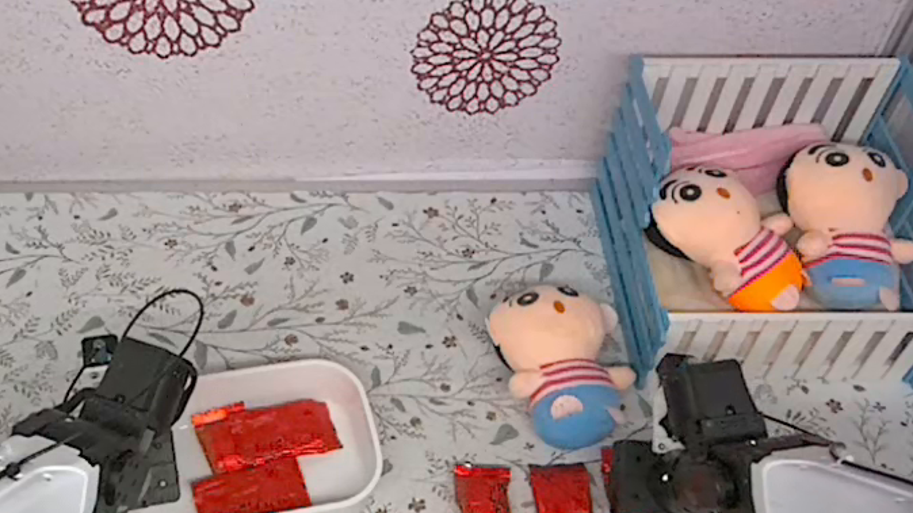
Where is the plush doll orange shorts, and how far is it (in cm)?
(713, 219), 103.0 cm
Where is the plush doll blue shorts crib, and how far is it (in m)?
(841, 198), 1.020 m
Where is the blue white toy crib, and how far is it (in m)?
(766, 218), 1.053 m
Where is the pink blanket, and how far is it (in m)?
(756, 157), 1.117 m
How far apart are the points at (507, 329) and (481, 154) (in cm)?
31.6
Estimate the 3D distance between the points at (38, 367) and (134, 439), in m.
0.42
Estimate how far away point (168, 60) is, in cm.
115.2
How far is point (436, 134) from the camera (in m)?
1.24
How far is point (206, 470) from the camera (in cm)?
99.1
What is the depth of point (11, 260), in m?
1.17
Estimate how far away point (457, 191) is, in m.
1.25
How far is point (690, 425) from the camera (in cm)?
79.3
